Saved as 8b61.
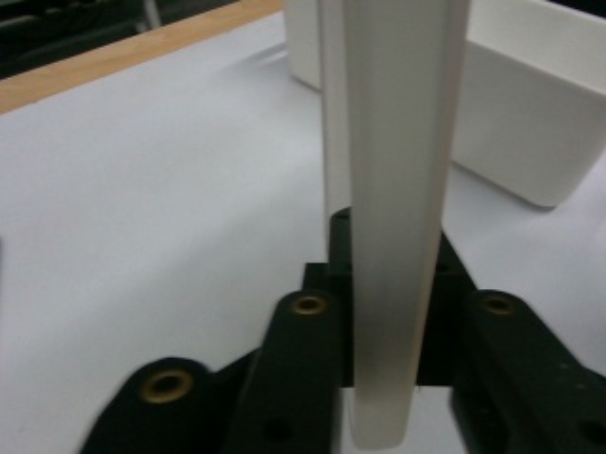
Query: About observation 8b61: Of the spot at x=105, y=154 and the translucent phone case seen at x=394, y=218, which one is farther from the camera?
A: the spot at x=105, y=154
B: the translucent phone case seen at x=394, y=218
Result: A: the spot at x=105, y=154
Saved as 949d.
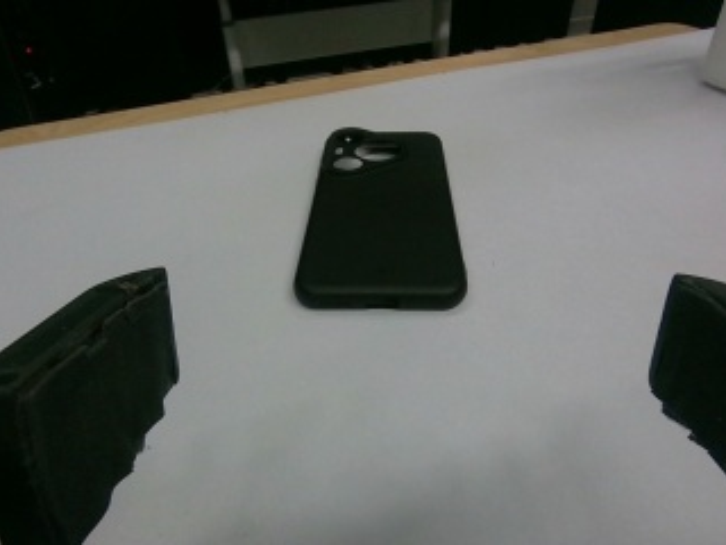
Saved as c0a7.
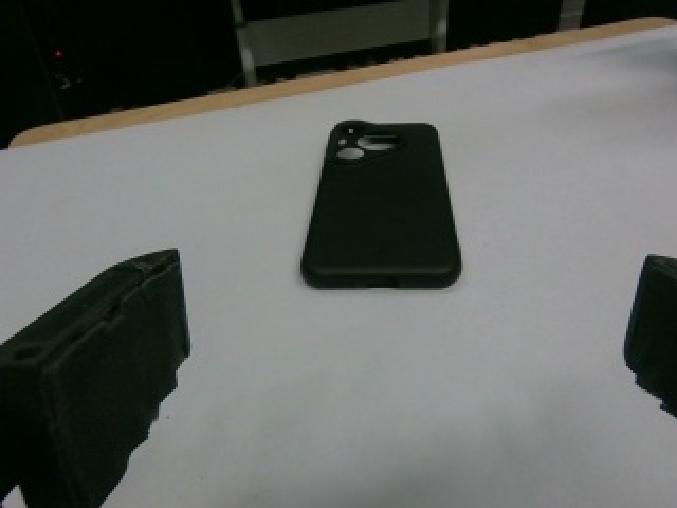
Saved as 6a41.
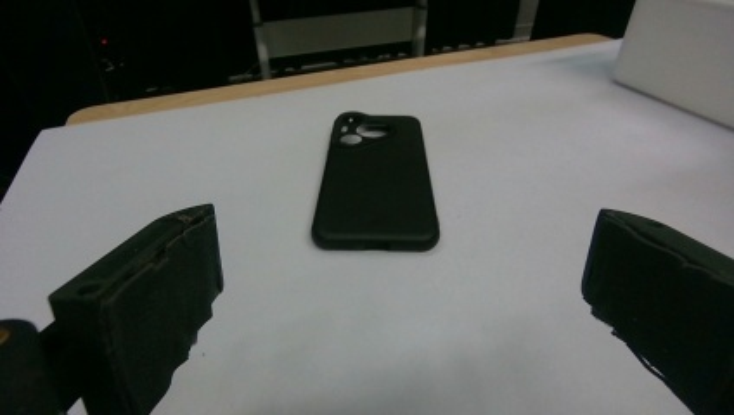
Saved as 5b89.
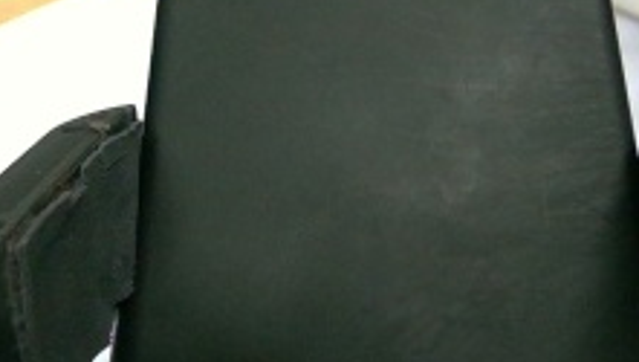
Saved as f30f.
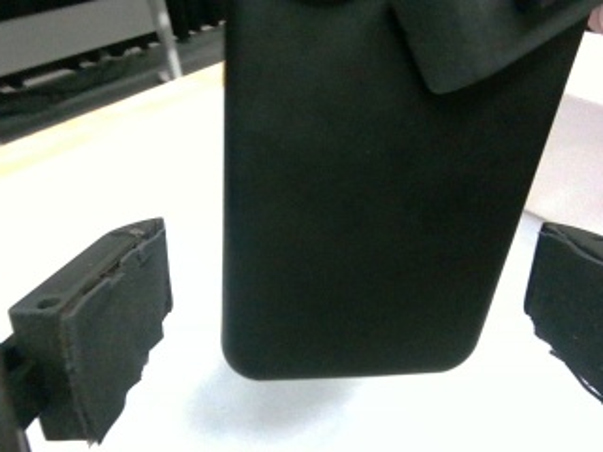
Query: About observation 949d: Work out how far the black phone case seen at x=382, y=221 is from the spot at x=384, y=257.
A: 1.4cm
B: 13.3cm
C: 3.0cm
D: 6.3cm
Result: C: 3.0cm
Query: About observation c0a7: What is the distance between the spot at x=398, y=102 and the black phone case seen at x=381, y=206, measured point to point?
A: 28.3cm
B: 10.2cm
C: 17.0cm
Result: C: 17.0cm
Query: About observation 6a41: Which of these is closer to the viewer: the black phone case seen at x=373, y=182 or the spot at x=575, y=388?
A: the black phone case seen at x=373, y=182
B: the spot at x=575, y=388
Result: B: the spot at x=575, y=388
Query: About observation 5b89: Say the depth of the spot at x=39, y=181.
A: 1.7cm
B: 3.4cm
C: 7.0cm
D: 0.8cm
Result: C: 7.0cm
